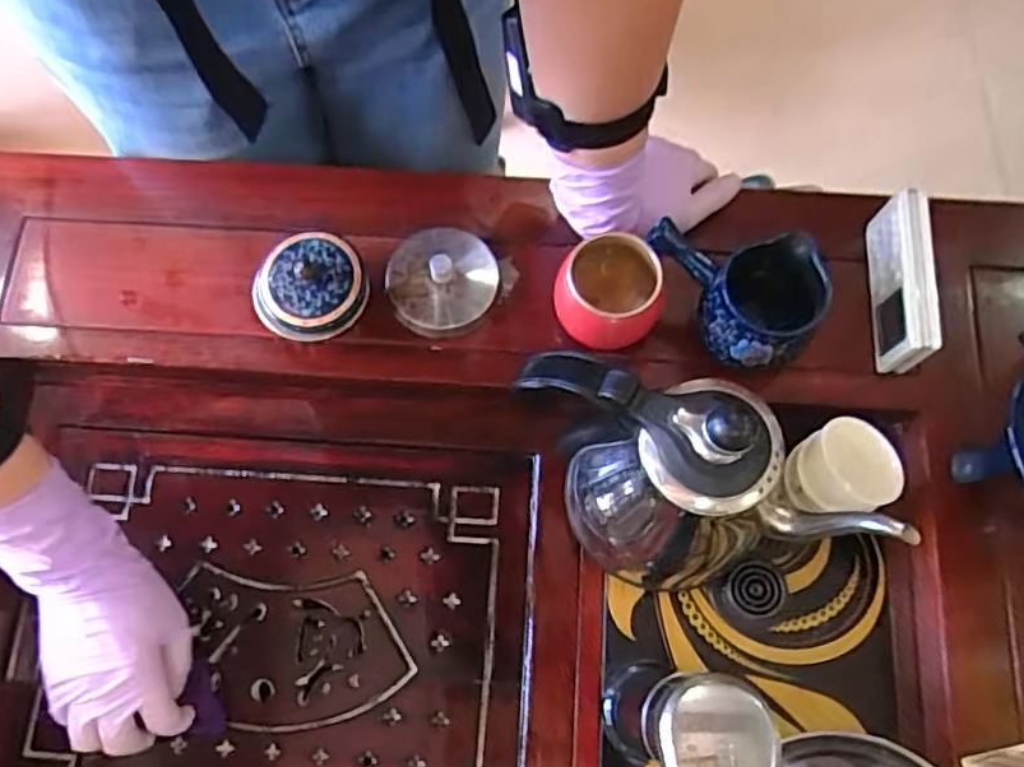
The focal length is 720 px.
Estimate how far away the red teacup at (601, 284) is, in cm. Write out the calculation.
Endpoints: (608, 233), (608, 350)
Real size ≈ 8.4 cm
Size in pixels = 350 − 233 = 117 px
Distance from the camera = focal length × real size / size in pixels = 720 × 8.4 / 117 = 51.7 cm
